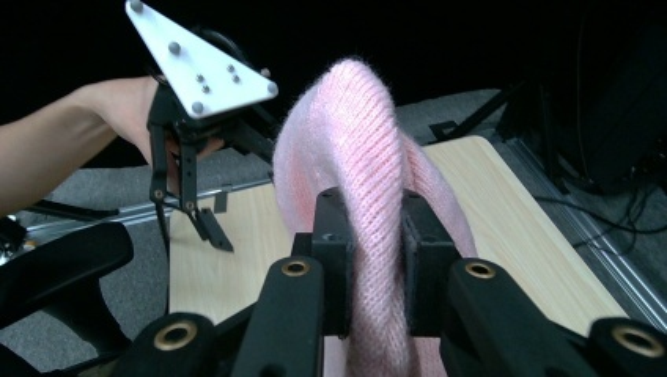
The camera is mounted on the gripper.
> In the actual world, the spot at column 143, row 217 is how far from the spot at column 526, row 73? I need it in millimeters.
1633 millimeters
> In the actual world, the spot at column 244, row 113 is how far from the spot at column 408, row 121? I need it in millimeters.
1495 millimeters
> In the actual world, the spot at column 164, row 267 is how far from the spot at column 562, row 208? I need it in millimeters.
1524 millimeters
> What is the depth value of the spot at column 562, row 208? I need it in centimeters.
129.8 centimeters
